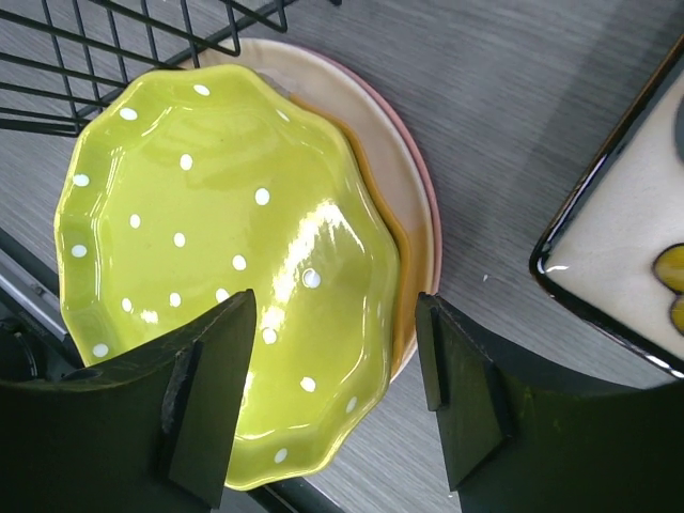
farther from lens, the spot at <118, 246> or the spot at <449, 310>: The spot at <118, 246>
closer: the spot at <398, 105> or the spot at <617, 130>: The spot at <617, 130>
relative depth the spot at <404, 447> wrt the spot at <617, 280>: 9.1 cm
distance the spot at <404, 447> to the spot at <398, 105>: 18.3 cm
the spot at <185, 322> camera range: 21.8 cm
the spot at <617, 130> / the spot at <449, 310> distance: 7.8 cm
